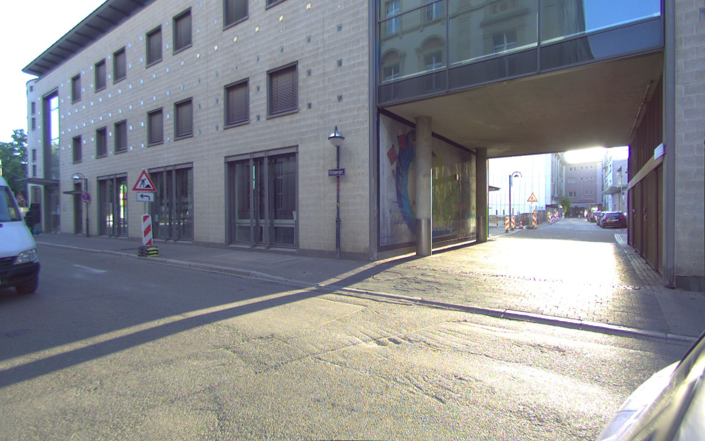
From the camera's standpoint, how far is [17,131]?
61.1 metres

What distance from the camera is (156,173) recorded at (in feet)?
57.5

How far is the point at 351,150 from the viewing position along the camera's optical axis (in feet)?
34.2

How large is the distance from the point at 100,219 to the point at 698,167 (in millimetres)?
25047

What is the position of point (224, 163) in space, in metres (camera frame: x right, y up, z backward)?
(-4.69, 1.94, -13.91)

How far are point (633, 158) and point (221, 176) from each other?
17587 mm

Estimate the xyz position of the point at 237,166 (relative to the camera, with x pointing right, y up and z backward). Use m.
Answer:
(-4.79, 2.08, -15.77)

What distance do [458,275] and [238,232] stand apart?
9325 millimetres

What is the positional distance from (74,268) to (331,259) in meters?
7.00

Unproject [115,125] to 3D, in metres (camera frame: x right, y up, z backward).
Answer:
(-12.38, 4.68, -19.45)

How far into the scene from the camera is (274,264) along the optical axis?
32.1 feet

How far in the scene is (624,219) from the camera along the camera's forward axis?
31.4m

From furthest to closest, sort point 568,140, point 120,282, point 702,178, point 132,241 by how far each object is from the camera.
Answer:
1. point 132,241
2. point 568,140
3. point 120,282
4. point 702,178

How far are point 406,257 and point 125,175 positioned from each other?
1574 centimetres

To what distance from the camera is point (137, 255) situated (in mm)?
12747

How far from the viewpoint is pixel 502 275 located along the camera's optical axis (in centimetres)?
789

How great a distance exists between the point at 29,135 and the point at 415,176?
109ft

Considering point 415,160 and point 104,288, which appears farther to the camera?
point 415,160

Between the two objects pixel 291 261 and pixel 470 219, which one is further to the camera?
pixel 470 219

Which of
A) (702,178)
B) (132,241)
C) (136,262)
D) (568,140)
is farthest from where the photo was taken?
(132,241)

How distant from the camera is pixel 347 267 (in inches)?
368

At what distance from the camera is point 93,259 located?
11923mm

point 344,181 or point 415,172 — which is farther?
point 415,172
